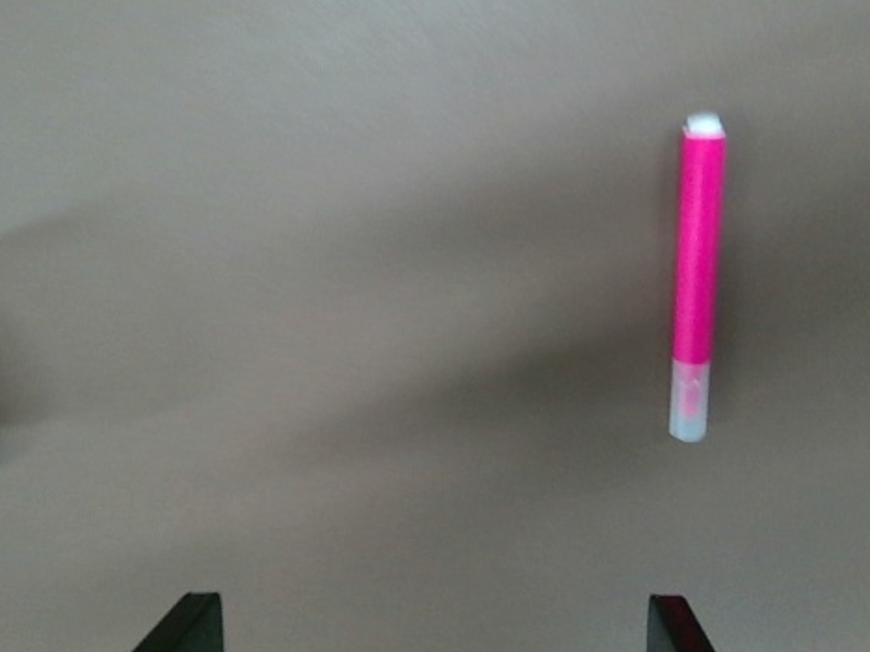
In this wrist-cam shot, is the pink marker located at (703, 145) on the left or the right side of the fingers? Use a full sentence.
Measured against the claw, the pink marker located at (703, 145) lies right.
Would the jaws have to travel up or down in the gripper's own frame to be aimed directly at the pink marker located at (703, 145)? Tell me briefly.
Shift up.
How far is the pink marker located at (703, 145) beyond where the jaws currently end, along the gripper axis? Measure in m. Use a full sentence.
The remaining forward travel before the fingers are even with the pink marker located at (703, 145) is 0.117 metres.
